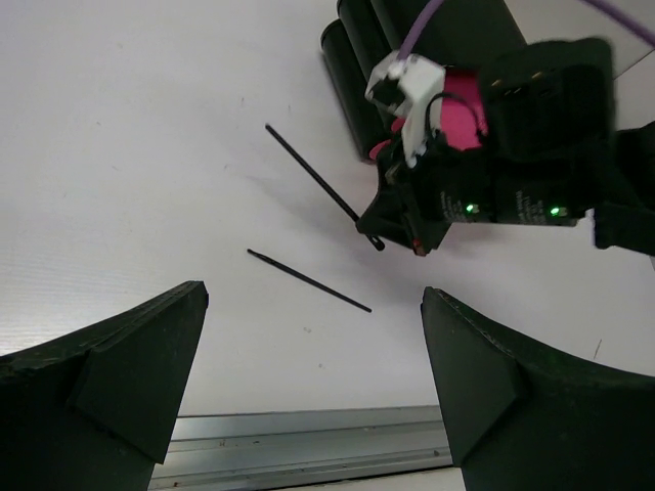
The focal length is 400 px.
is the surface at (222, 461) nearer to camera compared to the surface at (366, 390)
yes
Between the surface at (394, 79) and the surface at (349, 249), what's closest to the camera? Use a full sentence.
Between the surface at (394, 79) and the surface at (349, 249), the lens is nearest to the surface at (394, 79).
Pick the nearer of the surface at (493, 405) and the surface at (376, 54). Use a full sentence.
Comparing the surface at (493, 405) and the surface at (376, 54), the smaller distance from the camera belongs to the surface at (493, 405).
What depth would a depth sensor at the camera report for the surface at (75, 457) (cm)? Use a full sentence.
In this image, the depth of the surface at (75, 457) is roughly 7.4 cm.
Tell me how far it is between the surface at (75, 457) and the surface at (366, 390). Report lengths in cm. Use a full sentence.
Measured point to point, the surface at (75, 457) and the surface at (366, 390) are 39.7 cm apart.
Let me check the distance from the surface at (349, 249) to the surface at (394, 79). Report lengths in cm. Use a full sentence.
The direct distance between the surface at (349, 249) and the surface at (394, 79) works out to 25.1 cm.
